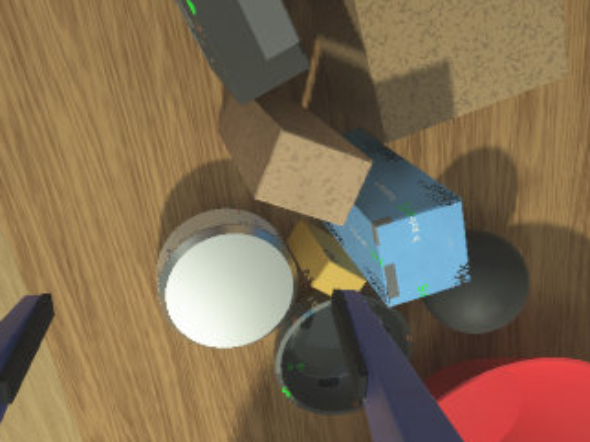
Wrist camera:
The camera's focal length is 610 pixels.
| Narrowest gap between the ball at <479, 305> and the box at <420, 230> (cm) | 4.8 |
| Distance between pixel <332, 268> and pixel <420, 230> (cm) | 8.3 |
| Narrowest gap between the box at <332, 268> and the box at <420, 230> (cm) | 0.9 |
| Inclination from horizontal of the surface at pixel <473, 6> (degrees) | 0 |
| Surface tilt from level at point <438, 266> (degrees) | 0 |
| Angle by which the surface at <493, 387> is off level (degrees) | 0 |
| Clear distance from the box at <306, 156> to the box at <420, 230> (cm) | 0.8 |
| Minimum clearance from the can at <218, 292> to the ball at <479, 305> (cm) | 8.1 |
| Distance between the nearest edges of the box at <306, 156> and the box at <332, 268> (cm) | 4.5 |
